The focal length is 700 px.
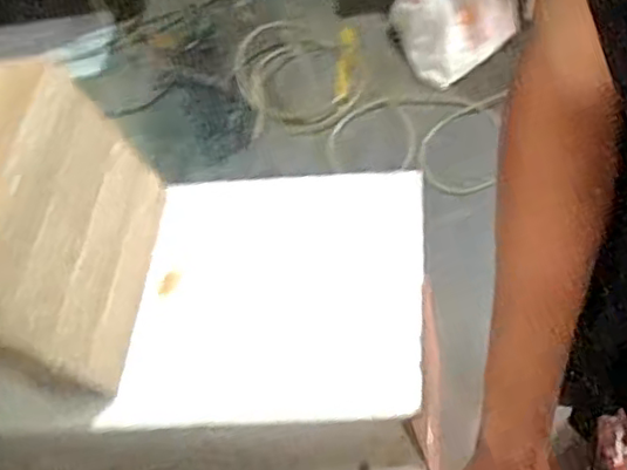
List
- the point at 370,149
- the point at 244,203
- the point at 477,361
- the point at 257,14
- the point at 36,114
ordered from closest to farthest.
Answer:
the point at 36,114, the point at 244,203, the point at 477,361, the point at 370,149, the point at 257,14

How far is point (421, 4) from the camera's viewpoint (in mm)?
1945

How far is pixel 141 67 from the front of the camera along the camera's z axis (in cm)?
230.9

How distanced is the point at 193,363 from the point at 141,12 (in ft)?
5.401

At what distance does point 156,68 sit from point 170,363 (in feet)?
5.108

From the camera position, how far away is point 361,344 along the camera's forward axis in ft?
2.985

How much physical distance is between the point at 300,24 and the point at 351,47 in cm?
19.4

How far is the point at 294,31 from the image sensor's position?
7.060ft

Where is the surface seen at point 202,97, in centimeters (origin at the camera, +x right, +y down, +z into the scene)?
(-31.8, -40.0, 210.2)

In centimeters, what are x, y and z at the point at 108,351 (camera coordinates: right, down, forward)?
(-25.4, 14.5, 94.4)

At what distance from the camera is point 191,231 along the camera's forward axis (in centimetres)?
103.9

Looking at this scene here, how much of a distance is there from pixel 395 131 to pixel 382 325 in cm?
114.1

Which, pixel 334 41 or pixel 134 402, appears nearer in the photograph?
pixel 134 402

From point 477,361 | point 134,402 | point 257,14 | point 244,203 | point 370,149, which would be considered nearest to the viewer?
point 134,402

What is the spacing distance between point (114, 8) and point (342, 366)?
5.801 ft

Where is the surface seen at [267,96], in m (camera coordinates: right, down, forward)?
(-0.129, -0.401, 2.063)

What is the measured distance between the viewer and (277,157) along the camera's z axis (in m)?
1.980

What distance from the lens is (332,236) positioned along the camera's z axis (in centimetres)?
99.6

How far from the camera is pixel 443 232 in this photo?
5.720 ft

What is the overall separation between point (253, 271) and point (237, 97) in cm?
117.5

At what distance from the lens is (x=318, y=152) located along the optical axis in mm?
1983

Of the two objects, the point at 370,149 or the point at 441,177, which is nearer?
the point at 441,177

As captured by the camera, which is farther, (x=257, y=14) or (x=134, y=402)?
(x=257, y=14)
